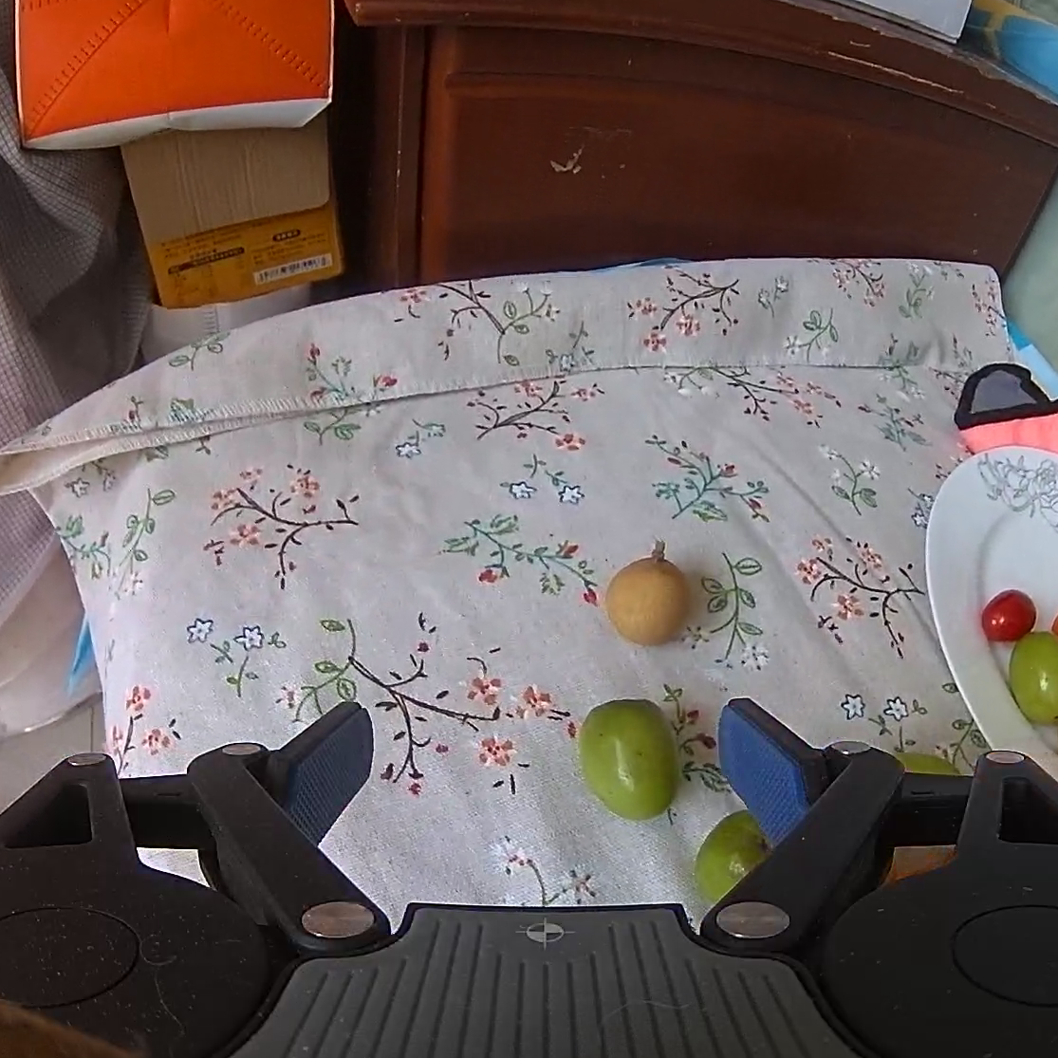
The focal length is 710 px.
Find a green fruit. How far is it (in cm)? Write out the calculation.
Position in the image: (628, 750)
Edges: (581, 765), (676, 754)
Span in pixels = √((676 - 581)² + (765 - 754)²) = 96 px
Physical span ≈ 2.6 cm
Distance from the camera = focal length × physical span / span in pixels = 710 × 2.6 / 96 = 19.2 cm
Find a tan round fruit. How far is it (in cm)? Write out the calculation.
Position in the image: (649, 591)
Edges: (624, 566), (676, 636)
Span in pixels = √((676 - 624)² + (636 - 566)²) = 87 px
Physical span ≈ 2.8 cm
Distance from the camera = focal length × physical span / span in pixels = 710 × 2.8 / 87 = 22.9 cm
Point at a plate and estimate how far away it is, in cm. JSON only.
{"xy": [1018, 518], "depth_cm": 27.6}
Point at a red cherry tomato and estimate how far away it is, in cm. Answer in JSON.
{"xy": [1008, 617], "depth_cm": 22.6}
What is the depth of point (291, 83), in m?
0.28
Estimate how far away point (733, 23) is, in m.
0.23
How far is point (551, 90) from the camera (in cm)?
25.3
